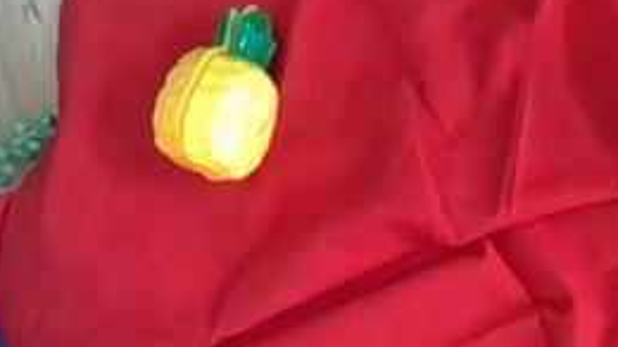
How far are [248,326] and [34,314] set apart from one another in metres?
0.099

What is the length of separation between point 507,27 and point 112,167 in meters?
0.192

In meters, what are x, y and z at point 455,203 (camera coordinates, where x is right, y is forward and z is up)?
(0.064, 0.337, -0.013)

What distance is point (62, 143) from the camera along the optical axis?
386mm

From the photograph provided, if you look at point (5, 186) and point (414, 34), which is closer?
point (414, 34)

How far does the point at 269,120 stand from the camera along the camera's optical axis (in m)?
0.353

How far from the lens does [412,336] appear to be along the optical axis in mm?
343

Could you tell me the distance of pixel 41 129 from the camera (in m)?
0.394

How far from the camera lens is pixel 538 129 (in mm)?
344

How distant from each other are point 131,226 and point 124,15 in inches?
3.91

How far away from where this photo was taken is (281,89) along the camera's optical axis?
14.70 inches

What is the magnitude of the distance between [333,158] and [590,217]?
0.396 ft

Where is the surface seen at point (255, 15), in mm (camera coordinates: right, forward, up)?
(-21, 369, 70)

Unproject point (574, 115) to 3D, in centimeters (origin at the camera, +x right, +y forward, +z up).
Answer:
(12.1, 34.3, 2.8)

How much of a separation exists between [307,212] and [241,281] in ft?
0.142

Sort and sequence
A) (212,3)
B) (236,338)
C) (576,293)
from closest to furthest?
(576,293)
(236,338)
(212,3)

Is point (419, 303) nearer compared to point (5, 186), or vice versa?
point (419, 303)

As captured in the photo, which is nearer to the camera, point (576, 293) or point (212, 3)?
point (576, 293)

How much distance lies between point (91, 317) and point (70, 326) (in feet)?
0.035

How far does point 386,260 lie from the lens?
0.348 meters

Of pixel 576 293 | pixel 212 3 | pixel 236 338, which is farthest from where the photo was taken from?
pixel 212 3

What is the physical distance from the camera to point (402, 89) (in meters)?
0.361

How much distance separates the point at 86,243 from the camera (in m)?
0.380
